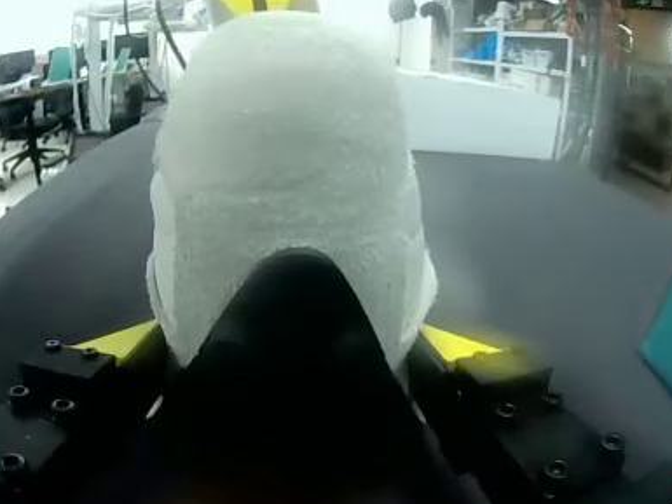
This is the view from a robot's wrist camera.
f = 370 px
Prompt: Which of these is closer to the viewer: the spot at x=241, y=199 or the spot at x=515, y=262?
a) the spot at x=241, y=199
b) the spot at x=515, y=262
Response: a) the spot at x=241, y=199

Prompt: is the spot at x=16, y=236 behind the spot at x=206, y=354 depth-wise
a) Yes
b) No
Response: a) Yes

Prompt: What depth would a depth sensor at the camera report for the spot at x=449, y=129?
a) 98 mm
b) 454 mm
c) 46 mm
d) 211 mm
Response: b) 454 mm

